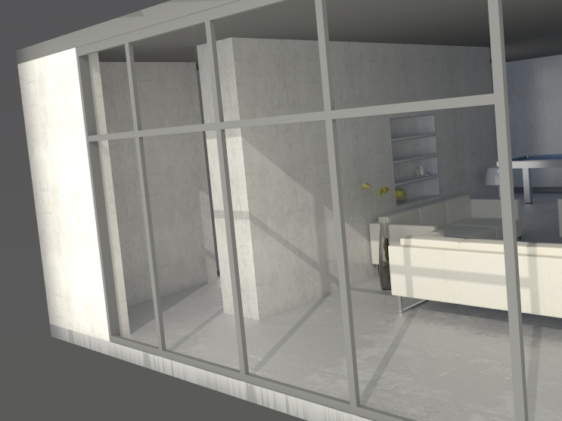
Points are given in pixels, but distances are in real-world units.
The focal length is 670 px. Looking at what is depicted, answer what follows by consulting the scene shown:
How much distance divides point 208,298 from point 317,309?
135 centimetres

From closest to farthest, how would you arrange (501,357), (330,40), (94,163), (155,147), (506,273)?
(506,273)
(501,357)
(94,163)
(330,40)
(155,147)

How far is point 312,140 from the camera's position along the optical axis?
6.49 meters

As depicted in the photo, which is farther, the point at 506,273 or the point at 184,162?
the point at 184,162

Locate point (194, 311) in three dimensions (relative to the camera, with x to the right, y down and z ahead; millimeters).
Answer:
(-841, 971, 6555)

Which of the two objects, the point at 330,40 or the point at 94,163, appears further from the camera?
the point at 330,40

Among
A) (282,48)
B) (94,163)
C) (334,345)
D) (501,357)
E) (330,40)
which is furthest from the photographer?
(330,40)

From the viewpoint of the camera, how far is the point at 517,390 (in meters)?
3.18

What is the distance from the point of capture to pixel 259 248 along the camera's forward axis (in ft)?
19.7

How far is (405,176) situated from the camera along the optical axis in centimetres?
799

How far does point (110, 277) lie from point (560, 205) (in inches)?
195

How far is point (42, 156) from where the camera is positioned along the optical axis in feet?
20.3

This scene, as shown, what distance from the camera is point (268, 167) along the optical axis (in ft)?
19.9

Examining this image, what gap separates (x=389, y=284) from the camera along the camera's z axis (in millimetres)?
6599

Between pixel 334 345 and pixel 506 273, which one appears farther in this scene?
pixel 334 345

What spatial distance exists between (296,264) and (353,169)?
49.7 inches

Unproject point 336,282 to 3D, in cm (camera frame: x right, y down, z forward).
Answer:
(56, 72, 679)

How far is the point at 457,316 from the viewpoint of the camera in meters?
5.59

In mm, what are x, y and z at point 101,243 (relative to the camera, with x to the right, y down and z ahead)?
(-1515, 280, 5714)

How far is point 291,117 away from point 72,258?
3.05 metres

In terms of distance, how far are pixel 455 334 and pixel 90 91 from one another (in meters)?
3.54

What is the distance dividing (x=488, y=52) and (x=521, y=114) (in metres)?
3.95

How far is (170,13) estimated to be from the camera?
457 cm
